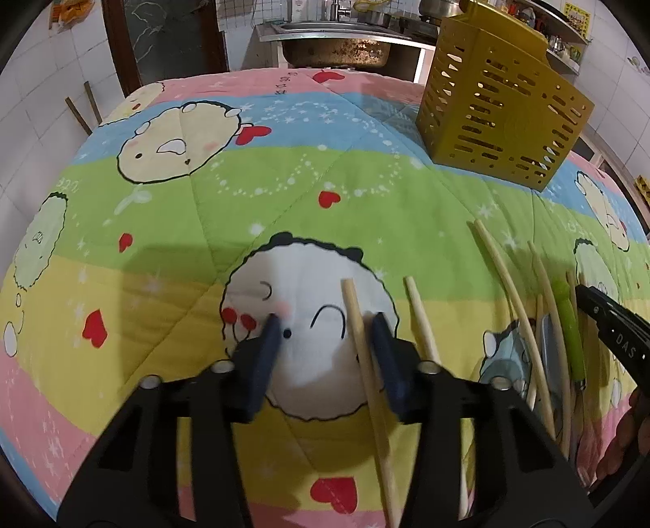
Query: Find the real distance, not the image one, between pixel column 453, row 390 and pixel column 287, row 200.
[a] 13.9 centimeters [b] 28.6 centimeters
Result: a
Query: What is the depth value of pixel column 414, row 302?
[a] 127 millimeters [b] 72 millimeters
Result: a
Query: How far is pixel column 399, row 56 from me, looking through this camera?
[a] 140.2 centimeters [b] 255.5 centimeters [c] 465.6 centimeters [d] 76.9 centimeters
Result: d
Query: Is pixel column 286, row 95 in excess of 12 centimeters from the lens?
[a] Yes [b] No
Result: a
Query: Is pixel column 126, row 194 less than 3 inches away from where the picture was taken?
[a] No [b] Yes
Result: a
